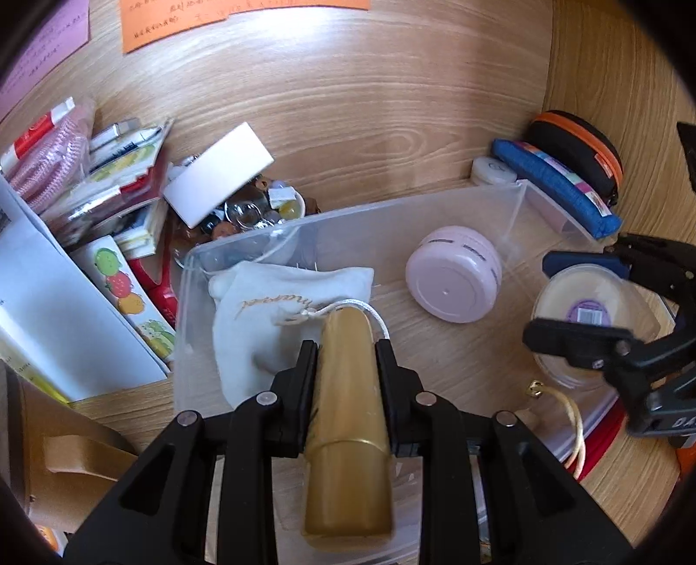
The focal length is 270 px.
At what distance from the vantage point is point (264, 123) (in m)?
0.192

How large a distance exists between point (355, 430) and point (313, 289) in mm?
82

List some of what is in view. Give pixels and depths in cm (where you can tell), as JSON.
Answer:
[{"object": "white drawstring pouch", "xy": [269, 312], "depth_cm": 11.9}, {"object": "white box", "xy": [218, 174], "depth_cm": 14.3}, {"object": "clear plastic bin", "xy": [348, 217]}, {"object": "pink round case", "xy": [453, 278], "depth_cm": 14.6}, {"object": "gold tube", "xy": [346, 413], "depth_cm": 7.2}]

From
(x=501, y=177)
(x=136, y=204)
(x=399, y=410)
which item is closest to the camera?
(x=399, y=410)

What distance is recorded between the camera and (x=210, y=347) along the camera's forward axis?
0.382ft

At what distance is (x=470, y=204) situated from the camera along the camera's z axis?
173 mm

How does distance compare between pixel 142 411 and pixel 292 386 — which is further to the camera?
pixel 142 411

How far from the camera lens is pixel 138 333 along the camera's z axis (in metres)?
0.134

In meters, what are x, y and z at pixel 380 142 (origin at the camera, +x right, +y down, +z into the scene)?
(0.034, -0.144, 0.250)

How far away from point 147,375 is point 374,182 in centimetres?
28.5

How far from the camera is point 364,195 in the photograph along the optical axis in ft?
0.940

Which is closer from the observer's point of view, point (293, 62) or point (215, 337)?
point (215, 337)

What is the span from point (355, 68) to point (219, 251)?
7.78 inches

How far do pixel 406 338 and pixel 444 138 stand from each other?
0.245 meters

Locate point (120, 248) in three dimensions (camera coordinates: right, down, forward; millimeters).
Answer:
(-125, -18, 106)

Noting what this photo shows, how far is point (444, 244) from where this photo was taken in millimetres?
142

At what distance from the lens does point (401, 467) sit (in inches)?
4.79

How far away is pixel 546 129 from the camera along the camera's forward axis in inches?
9.75
